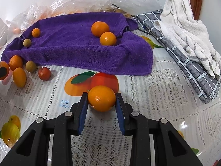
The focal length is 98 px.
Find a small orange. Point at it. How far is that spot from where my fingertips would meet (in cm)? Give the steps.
Where the fingertips would meet: at (102, 97), depth: about 12.9 cm
Small orange: at (101, 100), depth: about 10.0 cm
Ahead = object depth - fingertip depth = 10.0 - 12.9 = -2.9 cm
Right of the fingertips: about -0.1 cm
Down from the fingertips: about -0.5 cm
Distance = sqrt(ahead^2 + right^2 + down^2) = sqrt((-2.9)^2 + (-0.1)^2 + (-0.5)^2) = 2.9 cm
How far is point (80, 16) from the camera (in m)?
0.29
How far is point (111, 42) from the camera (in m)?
0.18
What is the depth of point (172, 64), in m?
0.17
